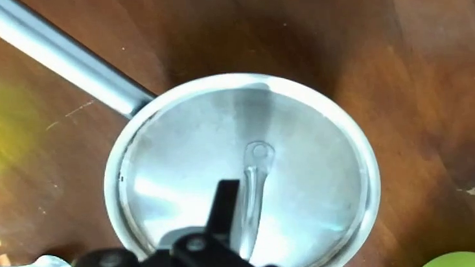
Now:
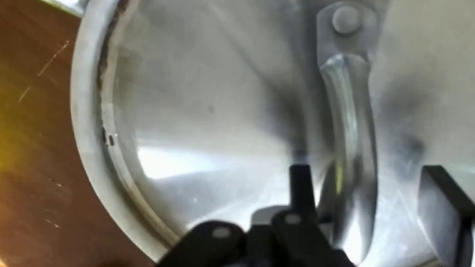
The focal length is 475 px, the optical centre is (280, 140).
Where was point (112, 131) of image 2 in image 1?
[124, 174]
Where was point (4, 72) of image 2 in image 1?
[43, 109]
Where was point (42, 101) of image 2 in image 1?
[63, 131]
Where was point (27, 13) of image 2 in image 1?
hidden
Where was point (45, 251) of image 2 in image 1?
[29, 228]
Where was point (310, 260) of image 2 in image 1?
on the gripper
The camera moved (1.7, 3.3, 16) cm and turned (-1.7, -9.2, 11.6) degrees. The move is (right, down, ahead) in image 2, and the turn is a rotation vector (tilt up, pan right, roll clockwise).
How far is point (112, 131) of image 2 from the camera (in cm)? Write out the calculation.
In image 1: (124, 174)
Lens distortion: small
With the camera's turn undone = (124, 174) rotated by (1.7, 9.2, -11.6) degrees = (213, 181)
Shift in x = 213 - 112 = 101 px
Pixels from centre = 213 - 280 = -67 px
Depth = (focal length · move right - pixels from centre · move ahead) / shift = (475 · 1.7 - (-67) · 16) / 101 = (807.5 - (-1072)) / 101 = 1879.5 / 101 = 18.6 cm
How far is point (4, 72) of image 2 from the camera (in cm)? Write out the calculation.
In image 1: (43, 109)
Lens distortion: small
With the camera's turn undone = (43, 109) rotated by (1.7, 9.2, -11.6) degrees = (129, 135)
Shift in x = 129 - 4 = 125 px
Pixels from centre = 129 - 280 = -151 px
Depth = (focal length · move right - pixels from centre · move ahead) / shift = (475 · 1.7 - (-151) · 16) / 125 = (807.5 - (-2416)) / 125 = 3223.5 / 125 = 25.8 cm
